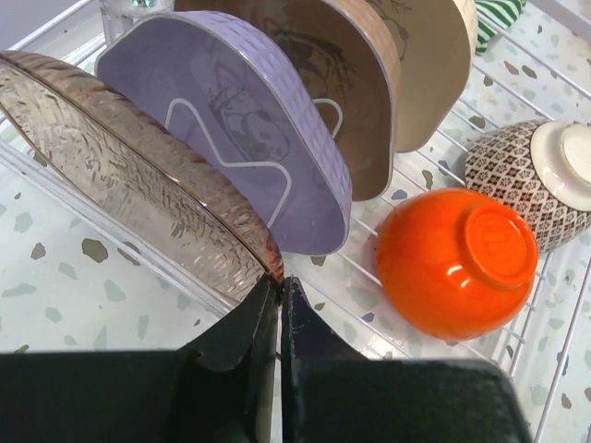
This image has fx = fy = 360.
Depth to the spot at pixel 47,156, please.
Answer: Roughly 14.9cm from the viewpoint.
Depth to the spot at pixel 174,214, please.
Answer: Roughly 15.3cm from the viewpoint.
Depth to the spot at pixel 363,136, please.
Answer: Roughly 22.3cm from the viewpoint.
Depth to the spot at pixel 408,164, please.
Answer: Roughly 32.3cm from the viewpoint.
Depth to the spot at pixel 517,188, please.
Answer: Roughly 26.5cm from the viewpoint.
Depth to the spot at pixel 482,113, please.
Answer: Roughly 36.3cm from the viewpoint.
